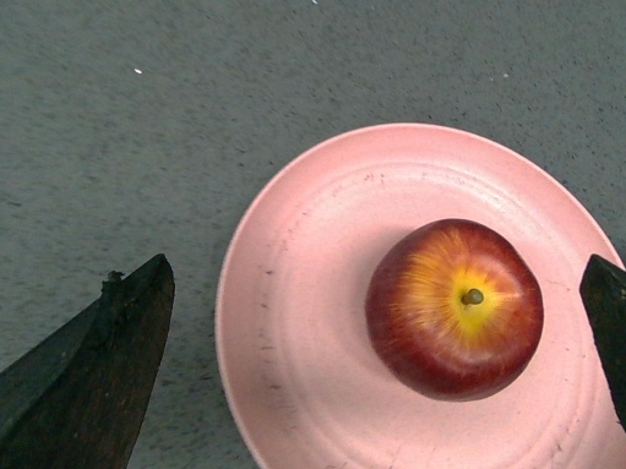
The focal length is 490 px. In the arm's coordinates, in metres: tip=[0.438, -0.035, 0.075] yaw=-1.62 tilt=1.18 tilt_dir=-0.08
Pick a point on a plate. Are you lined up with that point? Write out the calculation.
Plate: at (315, 399)
Spot straight below the gripper: (307, 433)
Offset right in the picture ≈ 0.003 m
Offset up in the picture ≈ 0.016 m
Picture right, in the arm's axes = (cos(yaw), sin(yaw)) = (cos(-1.62), sin(-1.62)) = (-0.049, -0.999)
Picture up, in the arm's axes = (-sin(yaw), cos(yaw)) = (0.999, -0.049)
Move = offset right · picture right + offset up · picture up = 0.003 · (-0.049, -0.999) + 0.016 · (0.999, -0.049) = (0.016, -0.004) m
New position = tip + move = (0.438, -0.035) + (0.016, -0.004) = (0.454, -0.039) m
Distance to move = √(0.016² + (-0.004)²) = 0.016 m
Lined up (within 0.02 m)? 0.016 < 0.02, so yes
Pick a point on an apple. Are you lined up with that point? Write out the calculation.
Apple: at (453, 299)
Spot straight below the gripper: (307, 433)
Offset right in the picture ≈ 0.053 m
Offset up in the picture ≈ 0.040 m
Picture right, in the arm's axes = (cos(yaw), sin(yaw)) = (cos(-1.62), sin(-1.62)) = (-0.049, -0.999)
Picture up, in the arm's axes = (-sin(yaw), cos(yaw)) = (0.999, -0.049)
Move = offset right · picture right + offset up · picture up = 0.053 · (-0.049, -0.999) + 0.040 · (0.999, -0.049) = (0.037, -0.055) m
New position = tip + move = (0.438, -0.035) + (0.037, -0.055) = (0.475, -0.090) m
Distance to move = √(0.037² + (-0.055)²) = 0.066 m
Lined up (within 0.02 m)? 0.066 ≥ 0.02, so no
